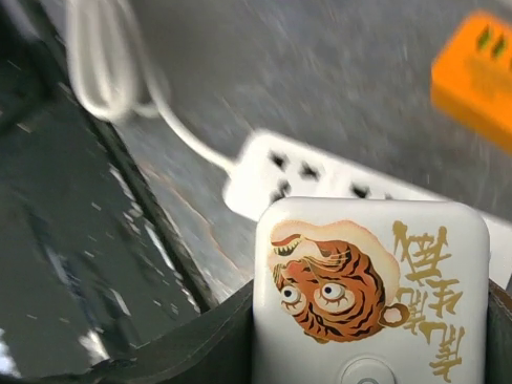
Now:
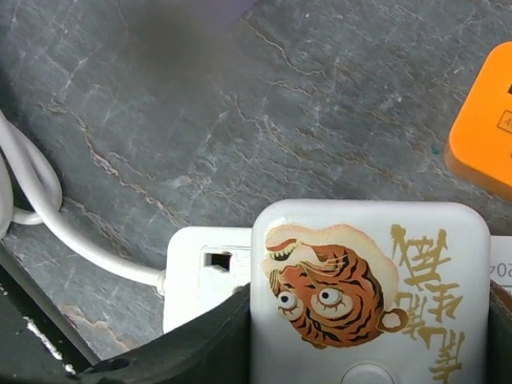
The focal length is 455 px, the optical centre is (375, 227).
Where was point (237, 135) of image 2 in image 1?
[289, 63]
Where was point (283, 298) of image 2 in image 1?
moved
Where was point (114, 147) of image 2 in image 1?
[201, 58]
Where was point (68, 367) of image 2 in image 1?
[136, 205]
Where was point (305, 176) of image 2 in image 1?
[331, 96]
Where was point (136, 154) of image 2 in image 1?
[215, 65]
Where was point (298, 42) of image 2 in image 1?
[342, 7]
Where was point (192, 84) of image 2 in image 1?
[264, 24]
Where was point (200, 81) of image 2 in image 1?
[270, 23]
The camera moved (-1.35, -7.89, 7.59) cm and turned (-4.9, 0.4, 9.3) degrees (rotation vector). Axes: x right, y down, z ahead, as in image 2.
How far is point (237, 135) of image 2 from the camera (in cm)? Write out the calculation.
Match in image 1: (289, 63)
Lens distortion: small
Without the rotation = (289, 63) rotated by (4.9, -0.4, -9.3) degrees = (253, 35)
Shift in y = 35 - 135 = -100 px
Pixels from centre = 35 - 227 = -192 px
Depth = (focal length * move down - pixels from centre * move ahead) / shift = (455 * (-7.89) - (-192) * 7.59) / (-100) = (-3589.95 - (-1457.28)) / (-100) = -2132.67 / (-100) = 21.3 cm
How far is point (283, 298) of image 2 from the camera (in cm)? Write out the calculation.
Match in image 1: it moved, so can't triangulate
Depth by eye ≈ 10.4 cm
